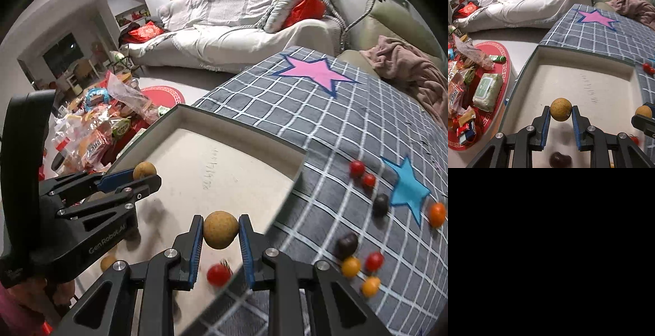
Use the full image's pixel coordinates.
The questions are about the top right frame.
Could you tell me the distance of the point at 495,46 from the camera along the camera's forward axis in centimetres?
59.2

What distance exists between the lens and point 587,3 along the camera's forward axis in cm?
63.0

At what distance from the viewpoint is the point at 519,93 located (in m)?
0.156

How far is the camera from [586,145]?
0.207 ft

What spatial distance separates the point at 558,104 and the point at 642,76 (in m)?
0.230

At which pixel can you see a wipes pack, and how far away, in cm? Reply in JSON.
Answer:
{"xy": [487, 89], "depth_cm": 34.5}

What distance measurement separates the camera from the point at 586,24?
302 millimetres

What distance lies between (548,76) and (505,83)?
0.307 metres

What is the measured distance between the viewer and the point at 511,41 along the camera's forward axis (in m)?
1.181

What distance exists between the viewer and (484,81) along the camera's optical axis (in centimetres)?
36.5

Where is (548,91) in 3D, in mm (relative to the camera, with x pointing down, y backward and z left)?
(13, -174, 6)

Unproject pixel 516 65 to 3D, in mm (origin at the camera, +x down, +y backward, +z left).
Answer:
(-181, -973, 352)

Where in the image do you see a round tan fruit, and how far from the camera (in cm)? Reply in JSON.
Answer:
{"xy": [561, 112], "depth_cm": 10.6}

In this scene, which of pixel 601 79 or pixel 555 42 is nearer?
pixel 601 79

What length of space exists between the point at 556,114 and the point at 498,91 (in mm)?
354

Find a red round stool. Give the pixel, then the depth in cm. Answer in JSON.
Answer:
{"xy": [505, 69], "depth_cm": 47.3}

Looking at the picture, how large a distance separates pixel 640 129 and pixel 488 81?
460mm

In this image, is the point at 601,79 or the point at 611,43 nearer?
the point at 601,79

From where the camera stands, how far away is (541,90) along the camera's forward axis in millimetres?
177

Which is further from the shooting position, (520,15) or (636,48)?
(520,15)

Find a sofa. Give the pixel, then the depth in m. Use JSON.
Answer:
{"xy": [530, 4], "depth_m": 0.808}

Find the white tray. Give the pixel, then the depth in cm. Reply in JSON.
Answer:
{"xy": [610, 75], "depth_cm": 18.3}

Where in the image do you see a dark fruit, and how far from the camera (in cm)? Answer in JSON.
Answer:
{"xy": [560, 160], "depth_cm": 9.7}
